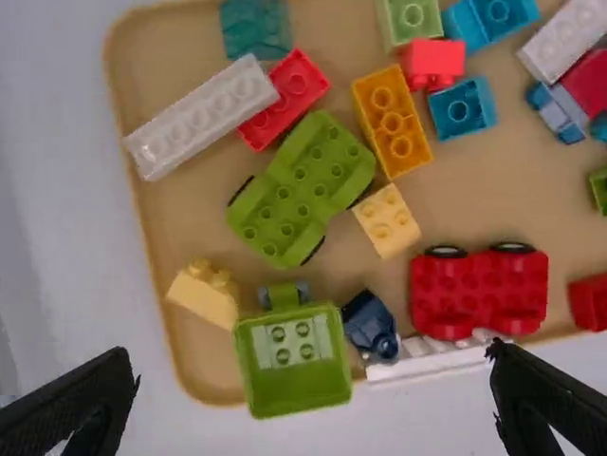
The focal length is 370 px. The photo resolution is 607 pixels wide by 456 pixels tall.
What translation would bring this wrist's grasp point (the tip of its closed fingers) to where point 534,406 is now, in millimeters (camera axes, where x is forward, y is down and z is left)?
(-17, 2, -47)

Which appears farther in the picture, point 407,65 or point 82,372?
point 407,65

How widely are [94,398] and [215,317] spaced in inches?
5.97

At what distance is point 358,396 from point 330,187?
0.16m

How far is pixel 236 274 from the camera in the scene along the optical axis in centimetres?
25.7

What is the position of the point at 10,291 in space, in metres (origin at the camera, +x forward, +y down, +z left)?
(0.250, 0.041, 0.205)

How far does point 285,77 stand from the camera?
23.1 cm

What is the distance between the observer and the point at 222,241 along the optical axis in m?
0.25

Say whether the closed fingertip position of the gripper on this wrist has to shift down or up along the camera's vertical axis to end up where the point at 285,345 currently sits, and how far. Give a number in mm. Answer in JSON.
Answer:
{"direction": "down", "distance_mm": 38}

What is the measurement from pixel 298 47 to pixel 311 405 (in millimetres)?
228

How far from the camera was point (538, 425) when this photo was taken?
0.265 feet

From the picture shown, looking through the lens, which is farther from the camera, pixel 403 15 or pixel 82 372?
pixel 403 15

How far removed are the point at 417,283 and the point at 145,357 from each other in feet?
0.65

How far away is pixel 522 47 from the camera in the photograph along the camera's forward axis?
0.24 meters

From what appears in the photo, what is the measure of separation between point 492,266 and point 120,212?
251 millimetres

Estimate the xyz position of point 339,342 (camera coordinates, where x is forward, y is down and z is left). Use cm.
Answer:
(23.0, 6.9, -1.7)

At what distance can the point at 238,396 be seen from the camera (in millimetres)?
267

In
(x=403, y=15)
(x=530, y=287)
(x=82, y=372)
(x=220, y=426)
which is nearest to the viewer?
(x=82, y=372)

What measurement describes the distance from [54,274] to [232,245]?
0.12 meters

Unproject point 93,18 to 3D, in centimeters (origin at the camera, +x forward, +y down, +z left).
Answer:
(23.3, -13.5, 13.9)

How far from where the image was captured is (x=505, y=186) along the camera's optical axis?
26.4 centimetres

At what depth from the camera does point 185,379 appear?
259 mm

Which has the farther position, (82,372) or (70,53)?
(70,53)

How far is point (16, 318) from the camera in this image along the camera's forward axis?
0.828 feet

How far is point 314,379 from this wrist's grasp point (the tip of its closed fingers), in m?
0.15

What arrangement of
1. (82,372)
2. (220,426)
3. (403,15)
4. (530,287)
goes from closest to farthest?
1. (82,372)
2. (403,15)
3. (530,287)
4. (220,426)

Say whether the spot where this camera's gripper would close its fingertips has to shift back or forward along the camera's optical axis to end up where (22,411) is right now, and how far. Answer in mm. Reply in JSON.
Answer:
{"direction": "back", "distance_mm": 32}
